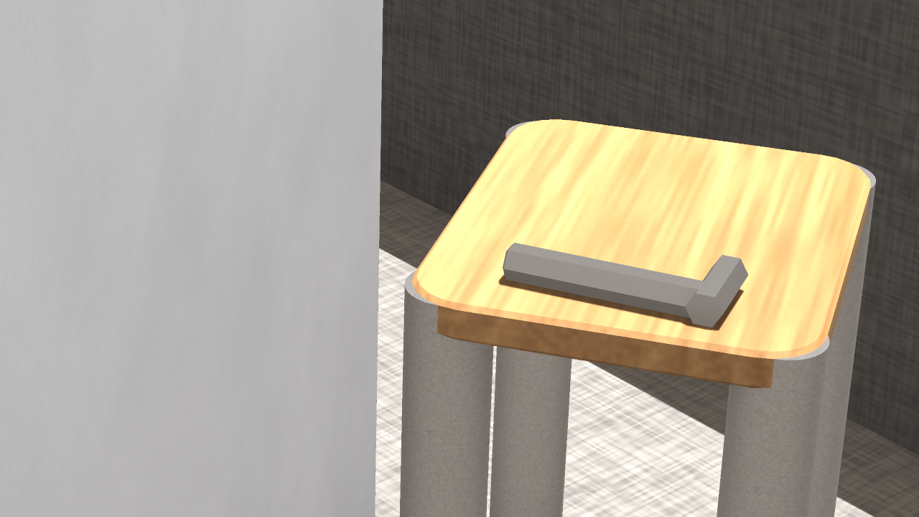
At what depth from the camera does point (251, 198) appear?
1.436 ft

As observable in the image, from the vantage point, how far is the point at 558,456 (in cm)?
53.1

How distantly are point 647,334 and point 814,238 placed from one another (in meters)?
0.057

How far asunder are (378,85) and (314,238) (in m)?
0.053

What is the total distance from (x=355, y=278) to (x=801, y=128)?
0.514 ft

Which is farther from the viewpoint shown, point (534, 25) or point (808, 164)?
point (534, 25)

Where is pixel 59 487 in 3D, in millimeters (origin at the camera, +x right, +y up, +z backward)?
(-64, -37, -357)

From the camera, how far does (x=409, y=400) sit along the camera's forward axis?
44.0 cm

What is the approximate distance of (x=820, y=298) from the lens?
43.2 cm

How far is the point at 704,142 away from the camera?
49.8 centimetres

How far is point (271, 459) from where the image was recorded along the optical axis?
47.6 cm

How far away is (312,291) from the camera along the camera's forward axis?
49.1 cm

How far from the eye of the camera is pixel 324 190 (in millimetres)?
490

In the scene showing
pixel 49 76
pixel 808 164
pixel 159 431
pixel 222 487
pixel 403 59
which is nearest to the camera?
pixel 49 76

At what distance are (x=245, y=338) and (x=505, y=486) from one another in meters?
0.110

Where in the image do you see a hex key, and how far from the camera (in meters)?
[629,282], 0.424 meters

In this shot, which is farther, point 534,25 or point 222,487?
point 534,25

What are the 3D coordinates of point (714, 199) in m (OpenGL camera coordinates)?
(0.054, 0.012, -0.471)
